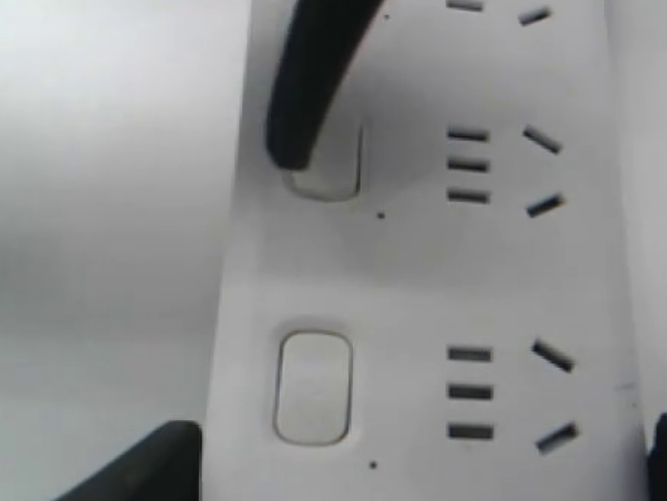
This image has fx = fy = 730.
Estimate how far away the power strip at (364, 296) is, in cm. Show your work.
Actual span ≈ 7.0 cm
Edge pixels: (222, 296), (628, 296)
Span in the image = 628 - 222 = 406 px
Depth = focal length * actual span / span in the image = 730 * 7.0 / 406 = 12.6 cm
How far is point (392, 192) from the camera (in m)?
0.129
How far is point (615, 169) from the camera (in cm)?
14.0
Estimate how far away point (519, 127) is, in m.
0.138
